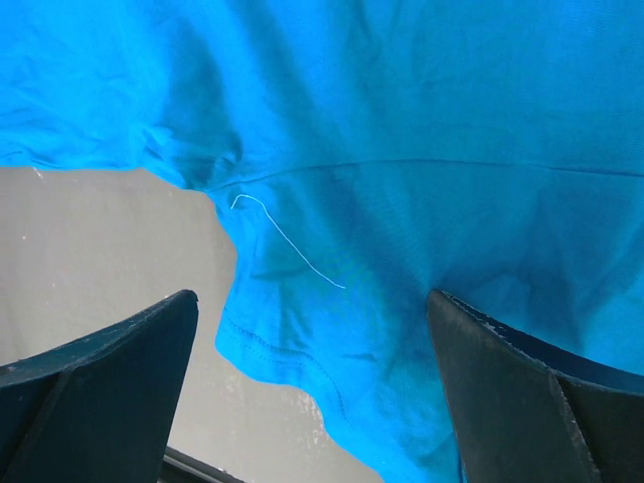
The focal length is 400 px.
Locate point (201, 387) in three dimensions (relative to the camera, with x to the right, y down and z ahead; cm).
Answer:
(-7.2, 8.6, 23.5)

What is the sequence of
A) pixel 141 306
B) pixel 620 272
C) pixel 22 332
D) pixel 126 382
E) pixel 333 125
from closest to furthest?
1. pixel 126 382
2. pixel 620 272
3. pixel 333 125
4. pixel 141 306
5. pixel 22 332

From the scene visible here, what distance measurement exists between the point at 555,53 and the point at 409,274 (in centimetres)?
8.0

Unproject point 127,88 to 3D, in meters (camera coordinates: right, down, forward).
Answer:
(-0.091, -0.074, 0.183)

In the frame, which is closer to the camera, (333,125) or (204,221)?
(333,125)

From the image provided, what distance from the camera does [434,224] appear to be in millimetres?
136

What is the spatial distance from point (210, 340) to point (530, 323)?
16.0 cm

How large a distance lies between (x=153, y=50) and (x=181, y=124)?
38 mm

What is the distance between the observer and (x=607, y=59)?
0.340 ft

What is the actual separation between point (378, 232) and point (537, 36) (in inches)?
2.97

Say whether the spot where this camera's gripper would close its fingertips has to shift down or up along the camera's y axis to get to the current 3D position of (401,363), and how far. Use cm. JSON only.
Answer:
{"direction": "down", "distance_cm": 2.6}

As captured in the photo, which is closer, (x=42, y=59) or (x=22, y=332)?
(x=42, y=59)

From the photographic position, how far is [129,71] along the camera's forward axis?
0.18 m

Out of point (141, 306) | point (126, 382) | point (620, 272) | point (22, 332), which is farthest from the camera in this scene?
point (22, 332)

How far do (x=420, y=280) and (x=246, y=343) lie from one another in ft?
0.27

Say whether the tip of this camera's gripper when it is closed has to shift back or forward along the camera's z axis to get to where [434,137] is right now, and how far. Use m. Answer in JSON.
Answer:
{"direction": "back", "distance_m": 0.020}

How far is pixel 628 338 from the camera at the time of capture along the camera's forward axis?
12.0 cm

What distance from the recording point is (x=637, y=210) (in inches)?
4.34

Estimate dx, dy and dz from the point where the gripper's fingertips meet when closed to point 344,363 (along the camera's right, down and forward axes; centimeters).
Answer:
(1.3, 3.0, 1.8)

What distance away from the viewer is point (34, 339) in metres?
0.32

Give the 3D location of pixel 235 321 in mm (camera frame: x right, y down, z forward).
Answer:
(-38, 34, 175)

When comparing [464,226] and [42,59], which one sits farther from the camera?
[42,59]

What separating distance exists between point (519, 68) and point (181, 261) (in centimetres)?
17.4

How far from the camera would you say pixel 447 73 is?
0.399 feet

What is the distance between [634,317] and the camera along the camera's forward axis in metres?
0.12

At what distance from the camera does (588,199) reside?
0.377 feet

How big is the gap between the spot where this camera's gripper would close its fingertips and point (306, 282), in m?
0.01
